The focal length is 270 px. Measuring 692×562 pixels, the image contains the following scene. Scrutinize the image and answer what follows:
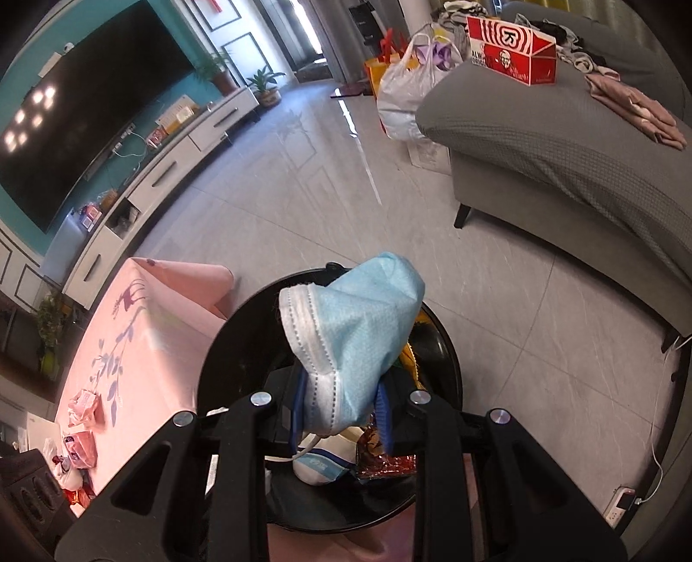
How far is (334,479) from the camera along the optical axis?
0.231 meters

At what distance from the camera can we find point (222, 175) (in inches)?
57.24

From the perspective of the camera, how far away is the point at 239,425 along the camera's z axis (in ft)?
0.206

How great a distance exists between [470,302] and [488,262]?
0.415ft

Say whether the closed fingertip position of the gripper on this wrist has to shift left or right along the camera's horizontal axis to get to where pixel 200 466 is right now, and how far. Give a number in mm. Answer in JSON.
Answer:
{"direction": "left", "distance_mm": 43}

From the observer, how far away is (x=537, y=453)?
0.046 m

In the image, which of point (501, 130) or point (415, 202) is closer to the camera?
point (501, 130)

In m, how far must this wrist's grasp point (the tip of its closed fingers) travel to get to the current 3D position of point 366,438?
0.136

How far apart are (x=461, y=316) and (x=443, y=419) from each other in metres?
0.579

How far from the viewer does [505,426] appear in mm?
59

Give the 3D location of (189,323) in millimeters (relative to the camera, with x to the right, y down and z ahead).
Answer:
(-291, 81, 441)

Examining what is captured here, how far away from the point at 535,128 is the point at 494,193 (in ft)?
0.732

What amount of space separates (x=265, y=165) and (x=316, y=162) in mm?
348

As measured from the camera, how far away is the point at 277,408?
75mm

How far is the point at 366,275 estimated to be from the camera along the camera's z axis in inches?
4.25

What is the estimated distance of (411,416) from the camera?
0.241ft

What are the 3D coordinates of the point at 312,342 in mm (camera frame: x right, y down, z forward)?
(-11, 21, 90)

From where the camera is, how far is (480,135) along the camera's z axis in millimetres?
360

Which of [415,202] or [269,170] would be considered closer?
[415,202]

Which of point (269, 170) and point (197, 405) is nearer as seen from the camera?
point (197, 405)

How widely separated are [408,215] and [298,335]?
0.769 metres

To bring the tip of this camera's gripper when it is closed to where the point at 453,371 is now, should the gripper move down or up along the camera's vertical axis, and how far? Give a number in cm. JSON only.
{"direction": "down", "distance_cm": 2.2}

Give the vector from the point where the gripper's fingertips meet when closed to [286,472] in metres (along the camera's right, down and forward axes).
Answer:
(-0.065, 0.181, 0.111)

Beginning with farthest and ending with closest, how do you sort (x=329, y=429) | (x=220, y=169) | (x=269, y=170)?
(x=220, y=169)
(x=269, y=170)
(x=329, y=429)

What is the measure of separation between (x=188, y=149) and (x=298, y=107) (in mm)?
866

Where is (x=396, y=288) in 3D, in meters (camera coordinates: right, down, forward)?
(0.021, 0.003, 0.106)

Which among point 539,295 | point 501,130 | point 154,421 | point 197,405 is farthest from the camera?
point 539,295
